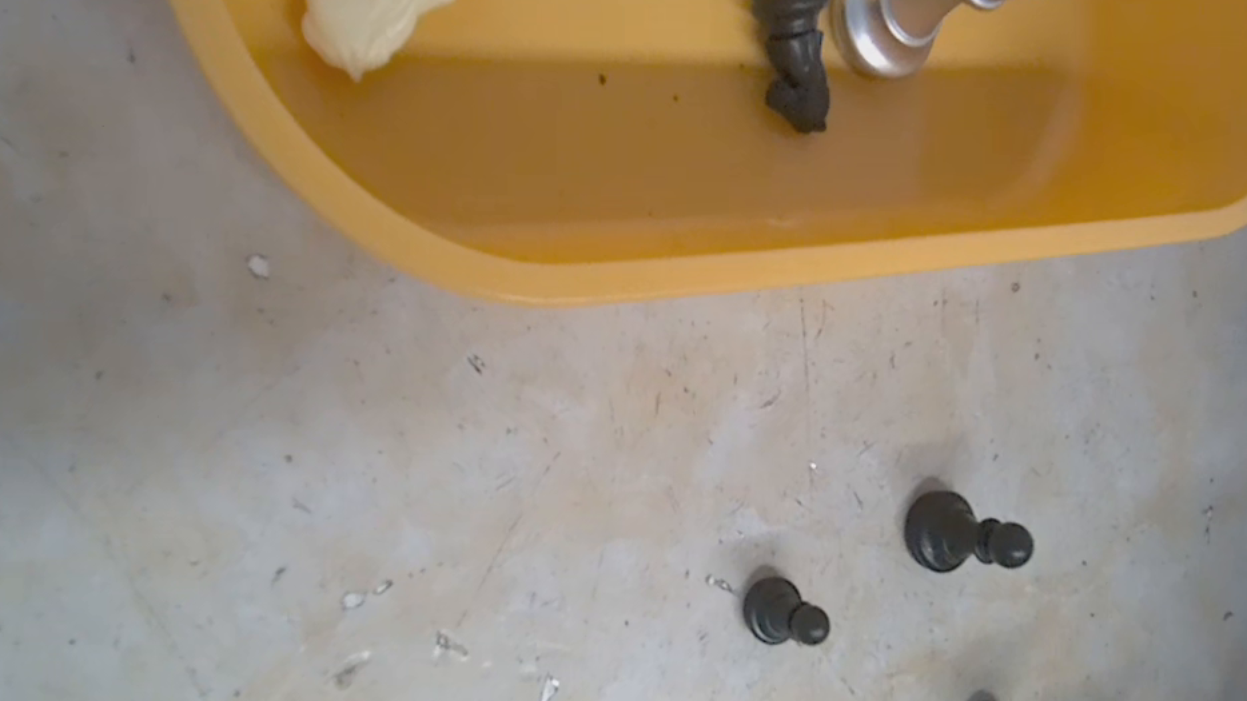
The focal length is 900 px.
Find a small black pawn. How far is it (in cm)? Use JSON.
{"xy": [952, 536], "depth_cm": 23.6}
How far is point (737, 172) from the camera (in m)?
0.211
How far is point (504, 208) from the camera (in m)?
0.187
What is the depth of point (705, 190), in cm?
20.8
